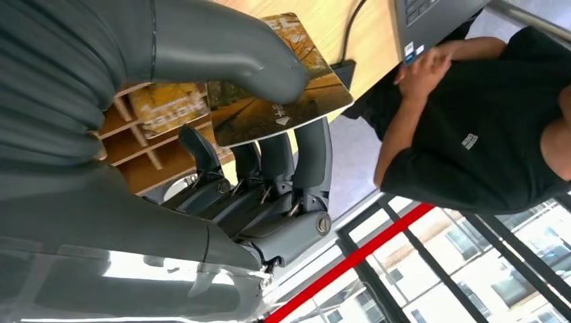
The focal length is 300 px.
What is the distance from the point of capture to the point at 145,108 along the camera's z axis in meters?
0.18

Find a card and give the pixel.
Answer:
[311, 101]

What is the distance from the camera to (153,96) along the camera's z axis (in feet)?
0.58

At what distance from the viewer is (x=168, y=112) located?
0.578 ft
